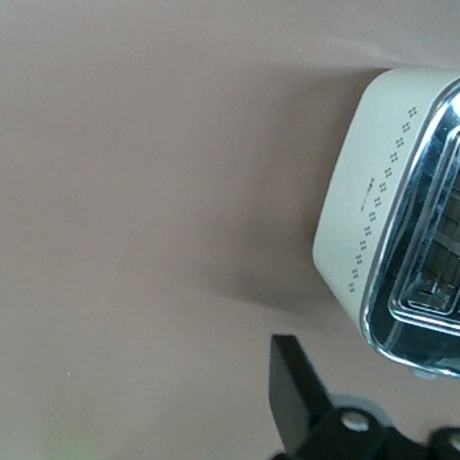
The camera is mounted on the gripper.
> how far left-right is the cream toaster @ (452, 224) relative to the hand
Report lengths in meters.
0.261 m to the right, roughly.
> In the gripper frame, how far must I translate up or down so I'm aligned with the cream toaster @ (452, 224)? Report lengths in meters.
It's 0.025 m down in the gripper's frame.
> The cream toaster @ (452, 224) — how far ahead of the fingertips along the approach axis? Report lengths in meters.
About 0.260 m along the axis.
